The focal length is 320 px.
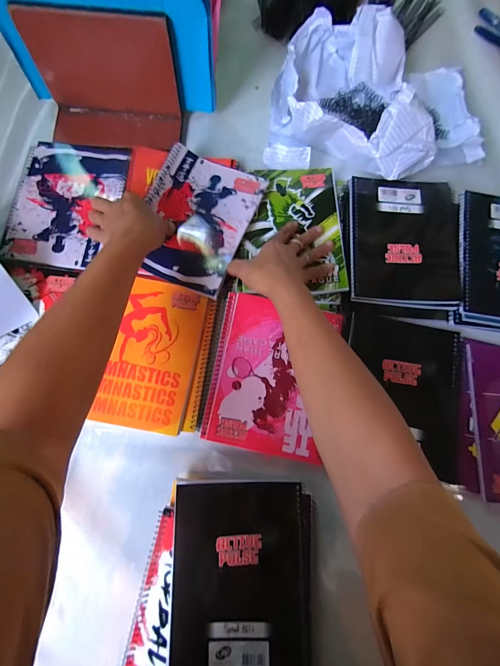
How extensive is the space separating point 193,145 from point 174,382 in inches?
14.92

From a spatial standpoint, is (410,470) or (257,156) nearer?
(410,470)

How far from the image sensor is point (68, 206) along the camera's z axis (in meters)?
0.461

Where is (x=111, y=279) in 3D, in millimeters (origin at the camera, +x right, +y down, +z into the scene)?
(-132, -51, 300)

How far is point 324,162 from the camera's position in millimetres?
539

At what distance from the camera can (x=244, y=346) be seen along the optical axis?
16.61 inches

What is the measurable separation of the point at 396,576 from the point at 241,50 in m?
0.753

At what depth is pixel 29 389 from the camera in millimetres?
232

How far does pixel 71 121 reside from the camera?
502 millimetres

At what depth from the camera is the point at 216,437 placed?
394mm

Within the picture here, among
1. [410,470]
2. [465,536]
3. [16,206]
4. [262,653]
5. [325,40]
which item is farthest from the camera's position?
[325,40]

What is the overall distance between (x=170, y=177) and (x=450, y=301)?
0.434 metres

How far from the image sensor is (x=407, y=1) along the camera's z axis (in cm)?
59.7

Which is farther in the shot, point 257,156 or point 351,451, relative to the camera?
point 257,156

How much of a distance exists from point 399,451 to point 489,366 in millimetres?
290

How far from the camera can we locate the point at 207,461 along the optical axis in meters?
0.403

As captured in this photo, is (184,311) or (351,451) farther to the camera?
(184,311)

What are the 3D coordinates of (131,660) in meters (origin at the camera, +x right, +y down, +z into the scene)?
(-0.125, 0.344, 0.326)

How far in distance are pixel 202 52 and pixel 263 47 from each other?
0.203 m

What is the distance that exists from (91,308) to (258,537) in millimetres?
307

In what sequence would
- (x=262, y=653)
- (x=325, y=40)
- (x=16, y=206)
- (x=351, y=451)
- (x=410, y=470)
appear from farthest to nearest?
(x=325, y=40) → (x=16, y=206) → (x=262, y=653) → (x=351, y=451) → (x=410, y=470)

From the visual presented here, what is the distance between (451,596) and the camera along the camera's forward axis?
0.171m

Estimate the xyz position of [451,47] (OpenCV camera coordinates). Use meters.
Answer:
(0.362, -0.515, 0.587)
